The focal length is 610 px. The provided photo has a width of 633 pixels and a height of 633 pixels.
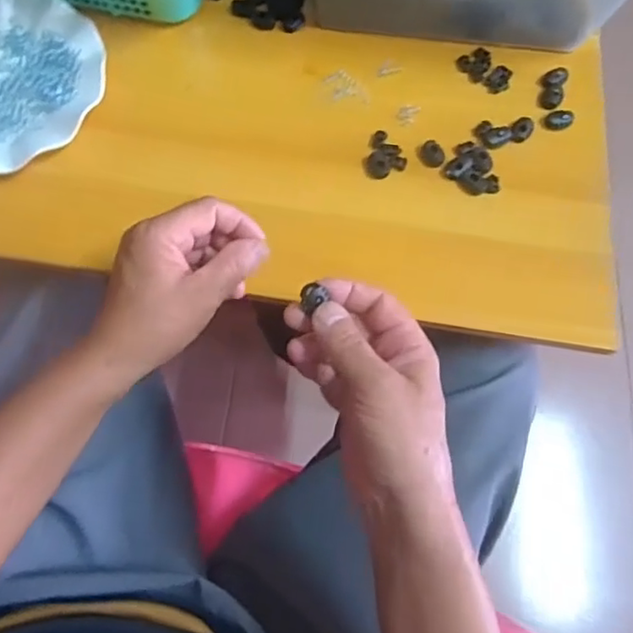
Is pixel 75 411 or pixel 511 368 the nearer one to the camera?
pixel 75 411

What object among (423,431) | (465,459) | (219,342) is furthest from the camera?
(219,342)

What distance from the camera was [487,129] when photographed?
50.8 centimetres

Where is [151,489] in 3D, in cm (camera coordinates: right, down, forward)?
(-13.7, 13.9, 52.4)

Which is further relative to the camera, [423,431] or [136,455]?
[136,455]

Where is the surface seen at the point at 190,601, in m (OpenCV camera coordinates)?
(-0.091, 0.198, 0.464)

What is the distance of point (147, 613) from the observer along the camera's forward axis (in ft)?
1.49

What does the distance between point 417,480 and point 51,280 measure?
0.34 meters

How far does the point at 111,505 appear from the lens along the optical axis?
0.49 meters

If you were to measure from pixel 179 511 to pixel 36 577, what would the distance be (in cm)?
13.5

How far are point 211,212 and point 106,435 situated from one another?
221mm

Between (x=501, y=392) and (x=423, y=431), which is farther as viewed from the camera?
(x=501, y=392)

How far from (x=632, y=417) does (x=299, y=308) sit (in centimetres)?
135.9

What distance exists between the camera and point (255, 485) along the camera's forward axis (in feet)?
1.99

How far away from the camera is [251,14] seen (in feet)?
1.74

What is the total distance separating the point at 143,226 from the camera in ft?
1.20

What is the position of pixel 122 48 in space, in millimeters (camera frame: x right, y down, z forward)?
(-166, -230, 494)

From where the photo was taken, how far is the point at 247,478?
606 mm

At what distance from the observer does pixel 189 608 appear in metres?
0.46

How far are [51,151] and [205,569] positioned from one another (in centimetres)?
36.5

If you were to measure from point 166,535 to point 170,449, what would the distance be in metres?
0.07

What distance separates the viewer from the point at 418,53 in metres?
0.53

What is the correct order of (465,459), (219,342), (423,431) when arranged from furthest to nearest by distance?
(219,342), (465,459), (423,431)
